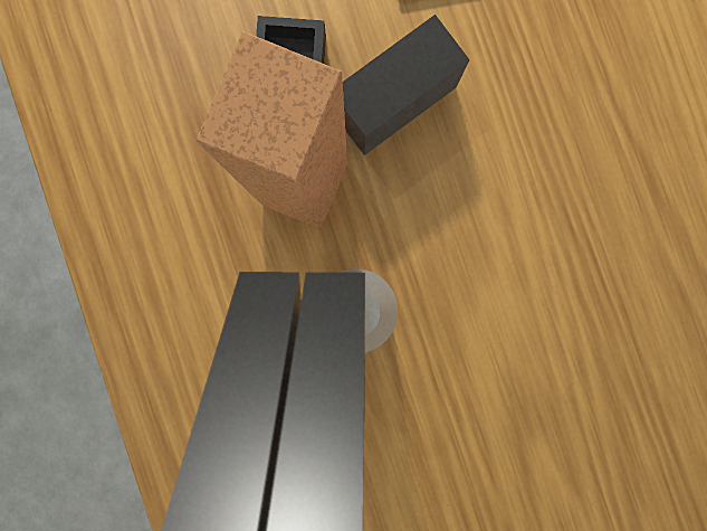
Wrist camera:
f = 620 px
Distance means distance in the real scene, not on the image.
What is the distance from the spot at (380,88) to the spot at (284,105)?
Around 17.9cm
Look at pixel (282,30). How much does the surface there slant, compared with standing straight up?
Around 2°
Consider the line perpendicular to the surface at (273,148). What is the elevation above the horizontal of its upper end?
Around 90°
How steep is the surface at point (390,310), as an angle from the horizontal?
Around 61°
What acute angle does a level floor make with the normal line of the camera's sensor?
Around 87°
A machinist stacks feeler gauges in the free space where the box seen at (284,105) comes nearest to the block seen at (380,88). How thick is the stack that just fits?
Around 1.7cm
